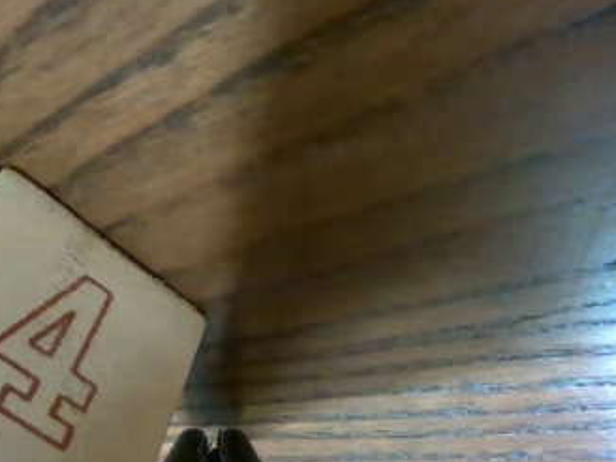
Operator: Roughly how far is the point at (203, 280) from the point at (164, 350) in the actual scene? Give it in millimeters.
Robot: 9 millimeters
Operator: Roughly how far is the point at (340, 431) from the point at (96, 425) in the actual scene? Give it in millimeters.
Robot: 39 millimeters
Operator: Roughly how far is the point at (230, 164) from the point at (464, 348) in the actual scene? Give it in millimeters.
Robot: 33 millimeters
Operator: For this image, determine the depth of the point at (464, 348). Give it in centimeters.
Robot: 7.0 centimeters
